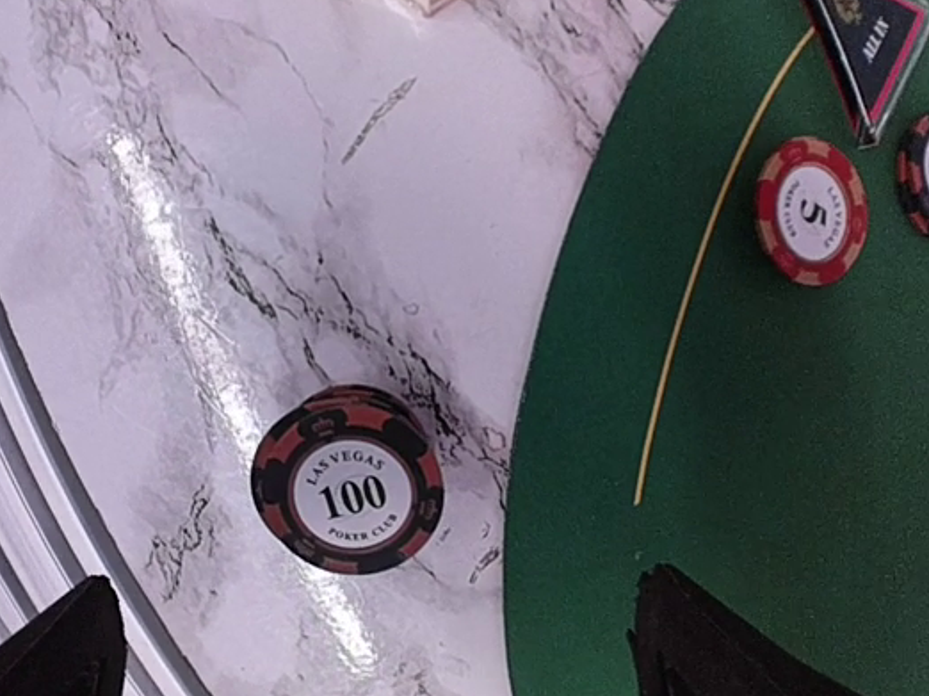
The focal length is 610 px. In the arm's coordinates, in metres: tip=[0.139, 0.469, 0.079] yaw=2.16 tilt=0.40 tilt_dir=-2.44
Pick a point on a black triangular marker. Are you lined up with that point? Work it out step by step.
Black triangular marker: at (871, 18)
Spot straight below the gripper: (388, 534)
Gap right in the picture ≈ 0.154 m
Gap up in the picture ≈ 0.138 m
Picture right, in the arm's axes = (cos(yaw), sin(yaw)) = (cos(2.16), sin(2.16)) = (-0.556, 0.831)
Picture up, in the arm's axes = (-sin(yaw), cos(yaw)) = (-0.831, -0.556)
Move = gap right * picture right + gap up * picture up = 0.154 * (-0.556, 0.831) + 0.138 * (-0.831, -0.556) = (-0.200, 0.051) m
New position = tip + move = (0.139, 0.469) + (-0.200, 0.051) = (-0.061, 0.520) m
Length of the move = sqrt((-0.200)^2 + 0.051^2) = 0.206 m
Lined up (within 0.02 m)? 0.206 >= 0.02, so no
